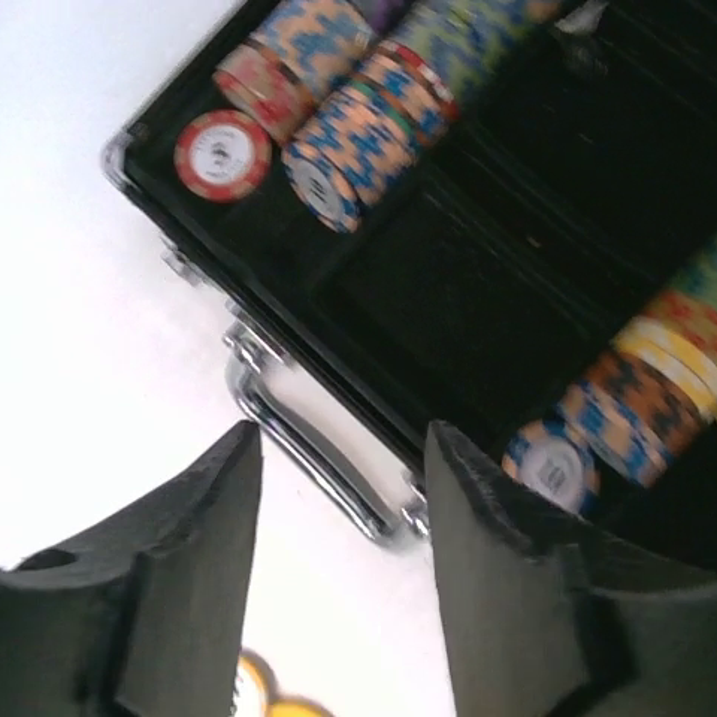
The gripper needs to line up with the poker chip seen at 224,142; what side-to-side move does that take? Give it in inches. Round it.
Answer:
Left 2 in
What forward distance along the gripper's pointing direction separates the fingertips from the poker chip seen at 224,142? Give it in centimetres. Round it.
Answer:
16 cm
